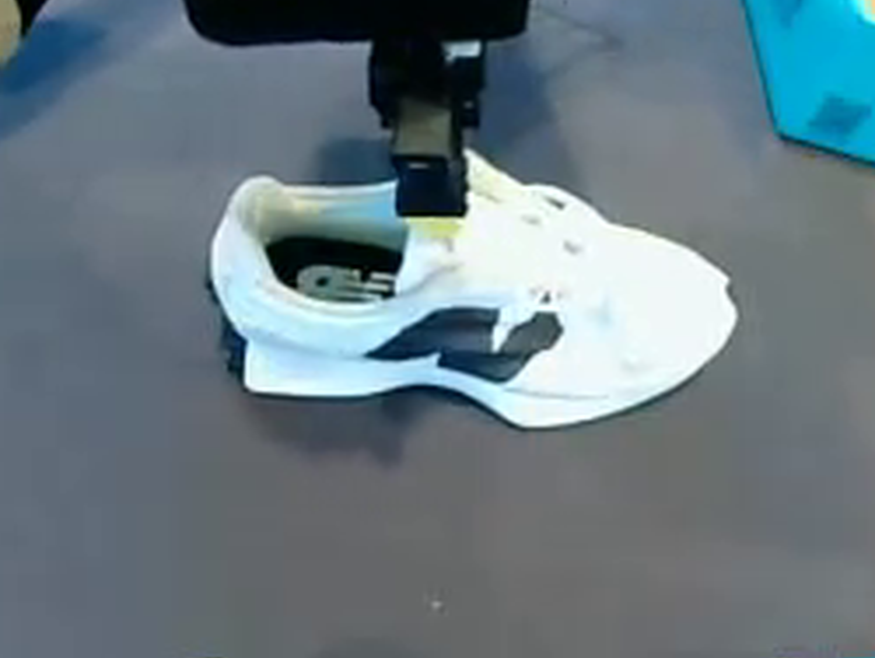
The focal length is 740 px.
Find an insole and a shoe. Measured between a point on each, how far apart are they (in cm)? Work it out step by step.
Insole: at (348, 271), depth ≈ 38.9 cm
Shoe: at (547, 313), depth ≈ 36.6 cm
Difference across the image ≈ 11.0 cm
Depth difference = 38.9 - 36.6 = 2.3 cm
Total distance = √(difference across the image² + depth difference²) = √(11.0² + 2.3²) = 11.2 cm
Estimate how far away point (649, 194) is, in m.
0.50
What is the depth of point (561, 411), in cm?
41.5
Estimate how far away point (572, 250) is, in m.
0.37
